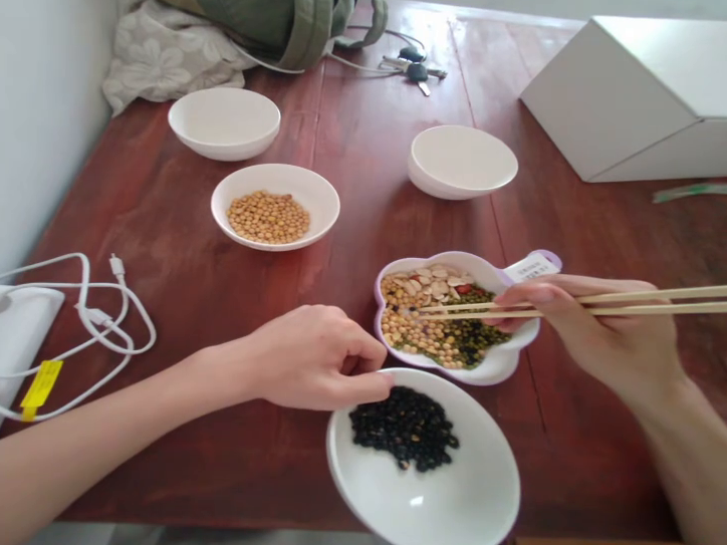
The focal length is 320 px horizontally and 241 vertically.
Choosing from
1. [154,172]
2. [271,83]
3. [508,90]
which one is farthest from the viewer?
[508,90]

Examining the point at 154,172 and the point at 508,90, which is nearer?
the point at 154,172

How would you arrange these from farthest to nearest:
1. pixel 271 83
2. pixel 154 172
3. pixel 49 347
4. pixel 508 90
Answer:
1. pixel 508 90
2. pixel 271 83
3. pixel 154 172
4. pixel 49 347

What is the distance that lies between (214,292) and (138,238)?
110 millimetres

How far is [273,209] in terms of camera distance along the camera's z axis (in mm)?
317

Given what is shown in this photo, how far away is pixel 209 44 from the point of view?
0.324m

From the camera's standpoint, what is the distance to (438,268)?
33.5 centimetres

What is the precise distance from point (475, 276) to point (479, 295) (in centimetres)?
2.4

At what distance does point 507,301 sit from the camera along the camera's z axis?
25.9 centimetres

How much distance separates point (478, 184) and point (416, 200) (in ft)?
0.226

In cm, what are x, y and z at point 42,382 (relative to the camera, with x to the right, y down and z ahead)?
(-23.6, 11.0, 21.5)

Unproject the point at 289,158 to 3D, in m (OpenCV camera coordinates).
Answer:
(-0.090, -0.186, 0.366)

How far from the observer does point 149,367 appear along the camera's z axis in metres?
0.260

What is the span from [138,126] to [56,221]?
18.7 cm

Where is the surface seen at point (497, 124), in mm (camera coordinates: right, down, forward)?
(193, -285, 464)

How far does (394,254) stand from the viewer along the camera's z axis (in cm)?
34.9

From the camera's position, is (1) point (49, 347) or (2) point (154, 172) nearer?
(1) point (49, 347)

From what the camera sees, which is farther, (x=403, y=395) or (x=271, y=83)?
(x=271, y=83)

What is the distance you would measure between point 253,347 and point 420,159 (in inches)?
11.37

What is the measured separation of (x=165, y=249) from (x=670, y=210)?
24.42 inches

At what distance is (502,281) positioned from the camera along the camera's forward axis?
12.74 inches

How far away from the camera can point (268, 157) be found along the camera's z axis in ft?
1.161

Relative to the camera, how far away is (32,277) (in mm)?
259
